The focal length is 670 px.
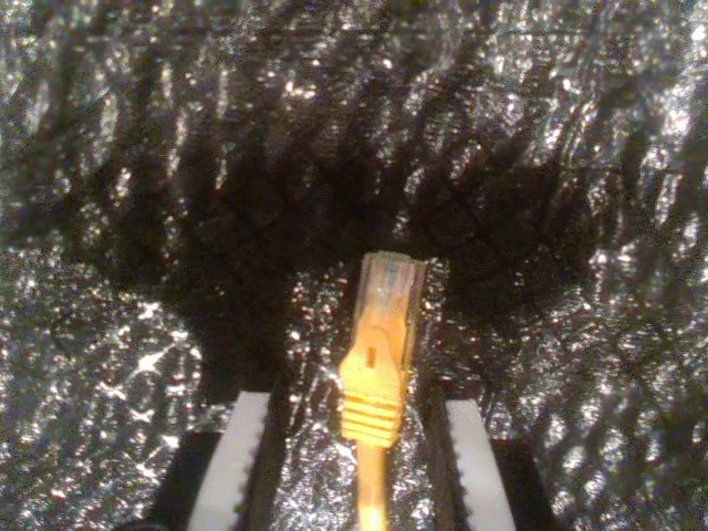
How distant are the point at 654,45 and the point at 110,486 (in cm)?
14.0

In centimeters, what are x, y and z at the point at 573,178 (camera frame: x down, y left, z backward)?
(-1.6, -3.9, -12.6)

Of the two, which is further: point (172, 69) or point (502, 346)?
point (502, 346)

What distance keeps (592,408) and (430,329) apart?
0.042 meters

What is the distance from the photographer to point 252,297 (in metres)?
0.133

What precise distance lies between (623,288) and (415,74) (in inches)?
2.37

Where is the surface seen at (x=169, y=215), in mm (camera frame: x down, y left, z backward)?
(-9, 35, -125)

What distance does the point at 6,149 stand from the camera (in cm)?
11.8

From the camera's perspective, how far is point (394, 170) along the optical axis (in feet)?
0.408

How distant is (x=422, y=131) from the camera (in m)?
0.122

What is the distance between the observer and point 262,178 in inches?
4.85

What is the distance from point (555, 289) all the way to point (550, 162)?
1.04 inches

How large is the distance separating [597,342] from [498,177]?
0.141 ft

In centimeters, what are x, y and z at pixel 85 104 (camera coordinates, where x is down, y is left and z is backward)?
(-2.7, 4.7, -11.6)

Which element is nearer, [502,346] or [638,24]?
[638,24]

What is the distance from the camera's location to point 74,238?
0.125 metres

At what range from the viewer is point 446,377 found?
5.64 inches

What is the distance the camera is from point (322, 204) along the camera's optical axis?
12.6cm

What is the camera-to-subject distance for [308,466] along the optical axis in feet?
0.492

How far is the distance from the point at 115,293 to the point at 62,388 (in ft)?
0.082
